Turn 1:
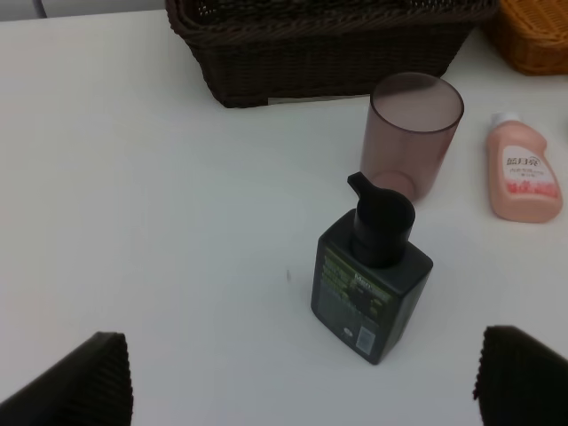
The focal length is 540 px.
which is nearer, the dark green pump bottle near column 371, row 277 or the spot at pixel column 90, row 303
The dark green pump bottle near column 371, row 277
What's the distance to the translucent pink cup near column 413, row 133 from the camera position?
407mm
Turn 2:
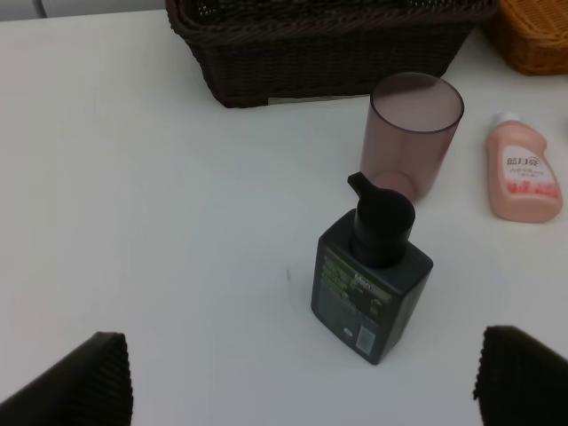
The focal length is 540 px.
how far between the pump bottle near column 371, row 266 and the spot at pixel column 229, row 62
273mm
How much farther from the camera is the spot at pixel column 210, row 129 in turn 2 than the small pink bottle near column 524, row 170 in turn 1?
83mm
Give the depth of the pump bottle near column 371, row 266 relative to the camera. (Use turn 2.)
317mm
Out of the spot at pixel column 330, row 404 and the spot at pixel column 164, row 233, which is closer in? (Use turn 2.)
The spot at pixel column 330, row 404
